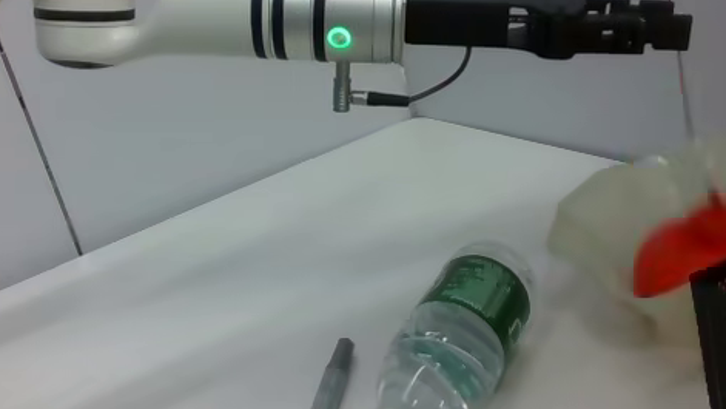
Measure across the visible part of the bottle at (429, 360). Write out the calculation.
Physical size ≈ 5.9 cm
Endpoints: (394, 342), (493, 392)
Size in pixels = √((493 - 394)² + (392 - 342)²) = 111 px
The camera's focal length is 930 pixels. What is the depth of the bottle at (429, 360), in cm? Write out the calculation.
Depth = focal length · physical size / size in pixels = 930 · 5.9 / 111 = 49.4 cm
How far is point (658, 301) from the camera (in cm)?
48.9
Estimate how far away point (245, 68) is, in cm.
98.6
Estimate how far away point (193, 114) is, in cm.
97.1
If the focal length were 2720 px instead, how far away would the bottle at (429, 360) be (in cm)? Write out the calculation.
Depth = focal length · physical size / size in pixels = 2720 · 5.9 / 111 = 144.6 cm
